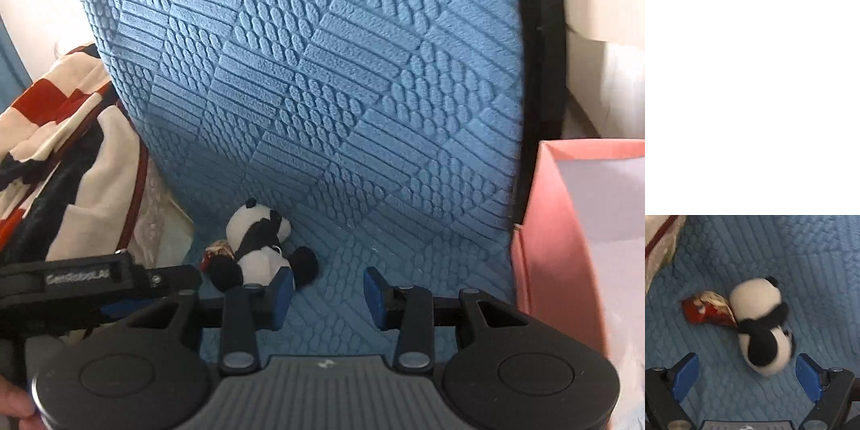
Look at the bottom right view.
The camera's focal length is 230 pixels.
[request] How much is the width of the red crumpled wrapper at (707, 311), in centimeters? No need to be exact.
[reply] around 4 cm
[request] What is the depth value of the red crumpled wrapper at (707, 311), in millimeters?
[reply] around 237 mm
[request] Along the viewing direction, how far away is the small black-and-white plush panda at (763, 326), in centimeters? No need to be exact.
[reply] around 22 cm
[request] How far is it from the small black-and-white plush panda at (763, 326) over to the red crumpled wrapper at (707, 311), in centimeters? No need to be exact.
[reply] around 6 cm
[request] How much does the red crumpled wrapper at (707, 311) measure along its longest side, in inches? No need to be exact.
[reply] around 2 in
